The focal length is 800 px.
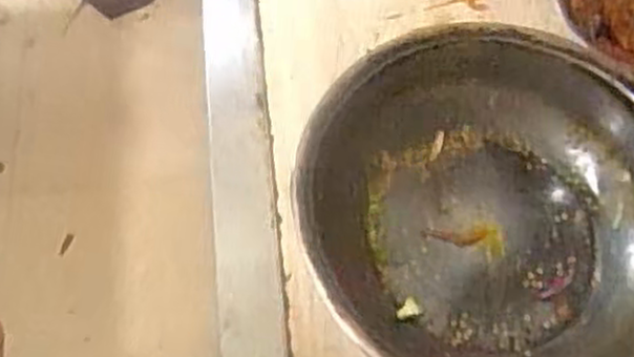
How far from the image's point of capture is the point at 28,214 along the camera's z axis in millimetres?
1628

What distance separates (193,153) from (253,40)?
823 mm

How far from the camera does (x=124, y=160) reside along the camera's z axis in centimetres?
167.1

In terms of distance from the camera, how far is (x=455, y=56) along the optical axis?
0.76 metres

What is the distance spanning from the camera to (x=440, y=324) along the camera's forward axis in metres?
0.72

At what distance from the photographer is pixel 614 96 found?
2.440 ft

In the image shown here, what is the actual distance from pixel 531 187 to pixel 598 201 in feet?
0.20

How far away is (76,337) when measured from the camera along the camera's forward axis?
5.080ft

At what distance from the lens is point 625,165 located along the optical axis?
0.76m

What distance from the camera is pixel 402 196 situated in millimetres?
773

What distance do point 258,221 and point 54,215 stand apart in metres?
0.95

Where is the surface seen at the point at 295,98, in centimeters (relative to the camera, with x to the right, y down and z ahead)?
(-2.3, -8.5, 83.4)

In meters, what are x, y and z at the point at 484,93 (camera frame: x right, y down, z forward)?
(0.162, -0.084, 0.784)

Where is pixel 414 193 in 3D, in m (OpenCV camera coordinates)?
(0.092, 0.013, 0.776)

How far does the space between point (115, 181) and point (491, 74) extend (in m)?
1.06

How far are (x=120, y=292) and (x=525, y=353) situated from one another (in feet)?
3.41

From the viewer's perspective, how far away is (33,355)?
151.5cm
